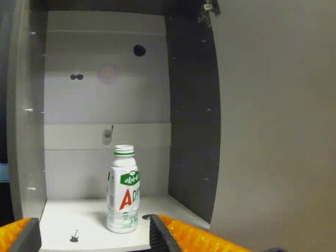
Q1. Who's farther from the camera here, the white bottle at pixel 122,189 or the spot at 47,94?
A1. The spot at 47,94

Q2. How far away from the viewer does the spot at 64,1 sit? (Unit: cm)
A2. 49.3cm

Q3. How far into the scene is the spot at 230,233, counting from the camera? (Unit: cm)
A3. 38.8cm

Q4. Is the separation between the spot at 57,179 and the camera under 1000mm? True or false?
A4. True

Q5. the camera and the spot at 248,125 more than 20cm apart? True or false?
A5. True

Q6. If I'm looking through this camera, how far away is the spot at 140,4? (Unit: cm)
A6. 57.4cm

